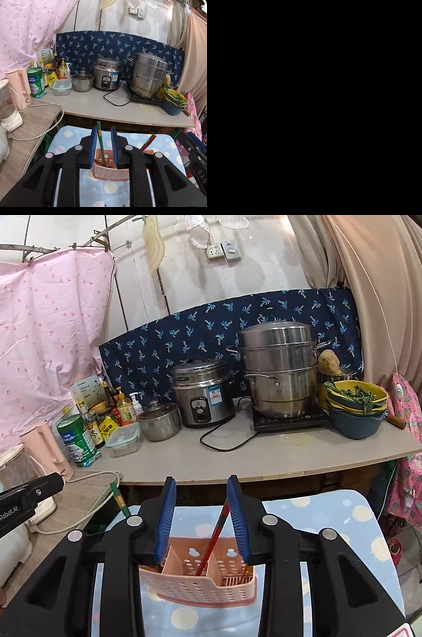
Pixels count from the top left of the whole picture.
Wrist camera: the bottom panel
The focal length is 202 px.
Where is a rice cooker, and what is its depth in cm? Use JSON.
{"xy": [200, 393], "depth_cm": 76.5}
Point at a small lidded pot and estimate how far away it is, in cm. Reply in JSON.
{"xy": [159, 419], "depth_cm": 79.3}
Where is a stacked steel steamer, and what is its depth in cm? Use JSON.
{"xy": [277, 367], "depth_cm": 57.5}
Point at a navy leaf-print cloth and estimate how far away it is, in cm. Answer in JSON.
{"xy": [200, 338], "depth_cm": 92.5}
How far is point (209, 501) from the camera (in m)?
0.631
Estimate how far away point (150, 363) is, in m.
1.055
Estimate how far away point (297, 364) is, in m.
0.557
